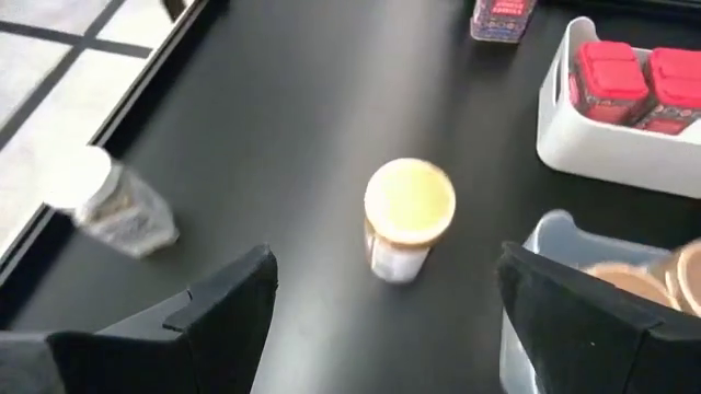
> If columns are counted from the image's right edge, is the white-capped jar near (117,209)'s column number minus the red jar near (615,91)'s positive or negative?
positive
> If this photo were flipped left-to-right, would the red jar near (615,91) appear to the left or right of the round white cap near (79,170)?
left
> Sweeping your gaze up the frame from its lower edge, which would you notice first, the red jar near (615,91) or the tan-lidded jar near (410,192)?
the tan-lidded jar
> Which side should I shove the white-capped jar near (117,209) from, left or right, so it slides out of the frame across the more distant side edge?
left
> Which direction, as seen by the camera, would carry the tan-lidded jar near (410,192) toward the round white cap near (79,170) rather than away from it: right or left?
left
